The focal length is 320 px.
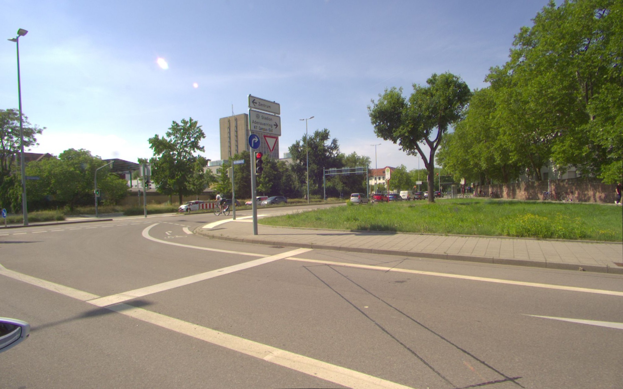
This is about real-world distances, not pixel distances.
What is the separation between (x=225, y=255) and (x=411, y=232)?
645 cm

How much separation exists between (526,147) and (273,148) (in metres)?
36.0

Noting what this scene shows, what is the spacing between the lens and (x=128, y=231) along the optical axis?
1499 centimetres

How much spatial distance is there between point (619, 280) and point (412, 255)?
12.9 feet

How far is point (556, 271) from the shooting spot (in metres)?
6.56

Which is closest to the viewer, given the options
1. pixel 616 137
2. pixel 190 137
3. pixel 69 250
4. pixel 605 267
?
pixel 605 267

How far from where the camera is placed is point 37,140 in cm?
6000

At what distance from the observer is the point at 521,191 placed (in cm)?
4352

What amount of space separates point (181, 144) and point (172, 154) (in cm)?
287

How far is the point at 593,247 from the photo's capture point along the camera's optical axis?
27.1 ft

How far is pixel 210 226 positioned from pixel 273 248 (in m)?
7.97

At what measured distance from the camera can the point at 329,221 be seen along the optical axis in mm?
14819

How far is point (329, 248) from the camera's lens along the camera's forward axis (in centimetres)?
968

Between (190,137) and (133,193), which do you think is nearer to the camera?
(133,193)

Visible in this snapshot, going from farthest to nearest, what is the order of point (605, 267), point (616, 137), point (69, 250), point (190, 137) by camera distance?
point (190, 137) → point (616, 137) → point (69, 250) → point (605, 267)

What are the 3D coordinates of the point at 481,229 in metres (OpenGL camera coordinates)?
(5.68, -0.95, -10.65)

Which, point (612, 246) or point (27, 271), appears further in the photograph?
point (612, 246)

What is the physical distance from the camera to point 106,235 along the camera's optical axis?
13972 millimetres

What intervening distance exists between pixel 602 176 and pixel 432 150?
47.1 feet

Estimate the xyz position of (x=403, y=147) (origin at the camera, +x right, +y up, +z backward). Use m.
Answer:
(7.33, 4.05, -25.44)

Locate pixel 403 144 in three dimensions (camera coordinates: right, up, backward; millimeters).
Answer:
(7457, 4360, -25937)

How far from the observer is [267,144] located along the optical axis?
12.8 m
